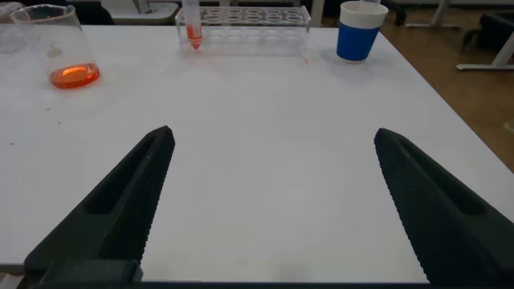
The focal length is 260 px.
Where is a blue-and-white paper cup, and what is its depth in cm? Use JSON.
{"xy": [363, 14], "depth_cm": 41.8}
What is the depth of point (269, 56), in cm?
50.8
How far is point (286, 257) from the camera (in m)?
0.229
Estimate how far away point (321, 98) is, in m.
0.408
